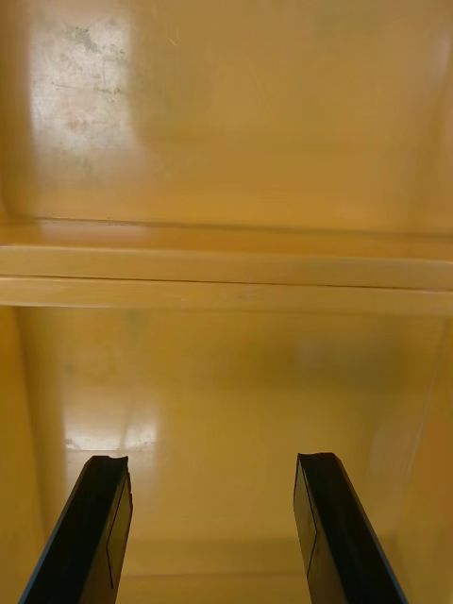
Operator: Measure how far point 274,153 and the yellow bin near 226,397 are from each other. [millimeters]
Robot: 172
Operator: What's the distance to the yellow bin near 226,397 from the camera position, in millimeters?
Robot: 274
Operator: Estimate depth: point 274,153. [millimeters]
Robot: 226
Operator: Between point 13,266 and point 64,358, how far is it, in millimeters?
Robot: 104
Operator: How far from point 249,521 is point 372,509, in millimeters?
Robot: 105
